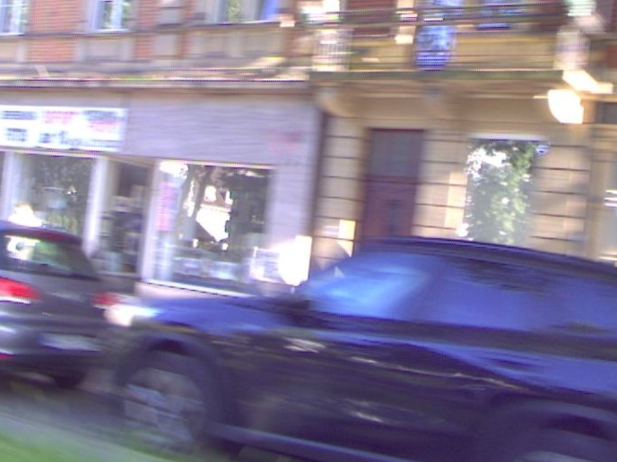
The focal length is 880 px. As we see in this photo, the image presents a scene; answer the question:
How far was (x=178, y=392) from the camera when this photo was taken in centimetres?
582

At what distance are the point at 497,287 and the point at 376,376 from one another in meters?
1.60

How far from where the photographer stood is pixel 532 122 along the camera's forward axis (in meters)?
13.0

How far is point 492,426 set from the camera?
184 inches

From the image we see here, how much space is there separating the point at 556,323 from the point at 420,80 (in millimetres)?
8684

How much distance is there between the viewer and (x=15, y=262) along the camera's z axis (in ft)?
24.1

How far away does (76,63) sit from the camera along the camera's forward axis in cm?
1852

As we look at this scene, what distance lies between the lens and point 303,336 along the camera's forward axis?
17.5 feet

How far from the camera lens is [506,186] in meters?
16.3

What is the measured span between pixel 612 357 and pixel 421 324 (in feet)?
3.64

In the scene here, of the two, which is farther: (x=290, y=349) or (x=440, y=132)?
(x=440, y=132)

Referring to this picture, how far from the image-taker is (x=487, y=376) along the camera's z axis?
4.78 metres

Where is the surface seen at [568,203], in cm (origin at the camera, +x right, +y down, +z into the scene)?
(374, -37, 1266)

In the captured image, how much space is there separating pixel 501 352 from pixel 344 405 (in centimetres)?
98

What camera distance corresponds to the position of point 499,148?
13664 millimetres

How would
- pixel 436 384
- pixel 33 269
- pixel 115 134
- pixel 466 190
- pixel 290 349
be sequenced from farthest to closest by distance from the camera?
pixel 115 134
pixel 466 190
pixel 33 269
pixel 290 349
pixel 436 384

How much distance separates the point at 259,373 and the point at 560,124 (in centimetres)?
859

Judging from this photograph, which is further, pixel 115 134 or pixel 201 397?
pixel 115 134

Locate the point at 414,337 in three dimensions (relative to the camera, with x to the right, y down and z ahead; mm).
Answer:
(611, 593, 5034)

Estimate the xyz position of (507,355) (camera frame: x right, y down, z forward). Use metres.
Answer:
(1.08, 0.65, 4.74)

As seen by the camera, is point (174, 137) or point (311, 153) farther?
point (174, 137)

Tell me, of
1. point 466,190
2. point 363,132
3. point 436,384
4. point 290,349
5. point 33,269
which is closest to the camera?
point 436,384

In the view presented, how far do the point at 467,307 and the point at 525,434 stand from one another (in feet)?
2.48
